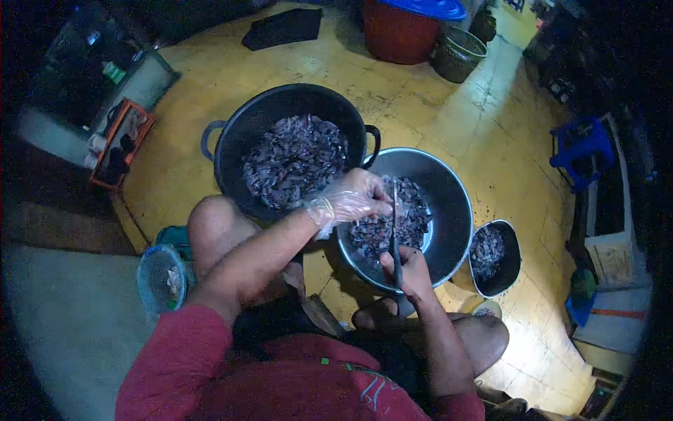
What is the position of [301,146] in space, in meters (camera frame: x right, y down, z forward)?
(-0.093, -0.240, 0.650)

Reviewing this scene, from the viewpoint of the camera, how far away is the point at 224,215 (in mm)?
347

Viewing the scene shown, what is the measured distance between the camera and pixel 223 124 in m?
0.53

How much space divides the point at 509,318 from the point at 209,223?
1191 millimetres

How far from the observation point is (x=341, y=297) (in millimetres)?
730

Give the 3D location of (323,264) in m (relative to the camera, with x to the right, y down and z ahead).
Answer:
(-0.027, 0.153, 0.765)

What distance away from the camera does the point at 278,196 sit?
59.1 cm

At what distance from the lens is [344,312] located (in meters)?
0.72

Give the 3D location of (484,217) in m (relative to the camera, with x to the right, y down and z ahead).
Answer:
(0.650, -0.019, 0.744)

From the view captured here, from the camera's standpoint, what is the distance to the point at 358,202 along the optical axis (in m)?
0.33

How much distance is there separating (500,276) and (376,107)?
2.916 ft

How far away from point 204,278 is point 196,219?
0.12m

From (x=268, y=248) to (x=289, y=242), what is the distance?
34 millimetres

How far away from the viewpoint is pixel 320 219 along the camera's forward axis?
0.32 meters

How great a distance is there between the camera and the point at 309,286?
755 mm

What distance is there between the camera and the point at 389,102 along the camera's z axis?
0.84 meters
